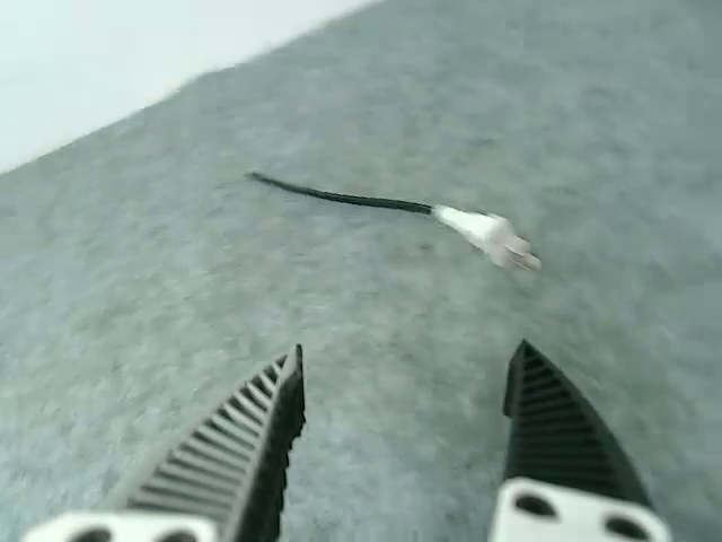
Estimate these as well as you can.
### Tell me the distance from the camera to the loose plug @ (489,234). Round it.
21 centimetres

### Taking depth into account, what's the distance between the loose plug @ (489,234) and the spot at (275,431)? Round it.
14 centimetres

### Could you work out the distance between the spot at (641,291) and the spot at (458,139)? Round it.
12 centimetres

### how far the spot at (500,360) from the spot at (614,481)
Round it.
12 centimetres

